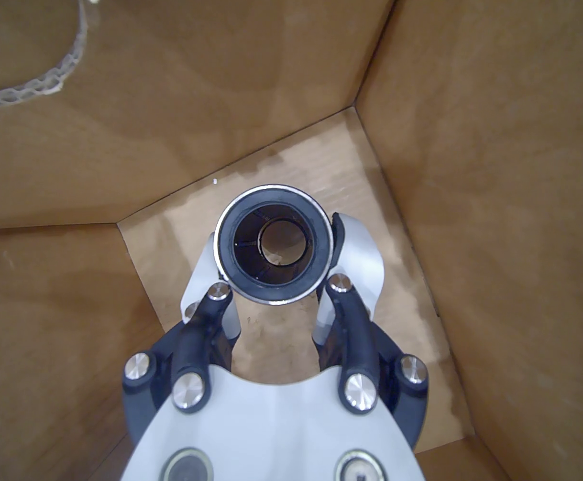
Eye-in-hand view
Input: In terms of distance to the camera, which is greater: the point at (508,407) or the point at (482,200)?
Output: The point at (508,407).
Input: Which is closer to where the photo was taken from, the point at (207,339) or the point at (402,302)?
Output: The point at (207,339).
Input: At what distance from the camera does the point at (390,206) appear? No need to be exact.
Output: Around 17 cm.
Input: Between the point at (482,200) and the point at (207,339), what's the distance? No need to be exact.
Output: Around 11 cm.
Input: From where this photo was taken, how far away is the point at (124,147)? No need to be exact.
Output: Around 10 cm.
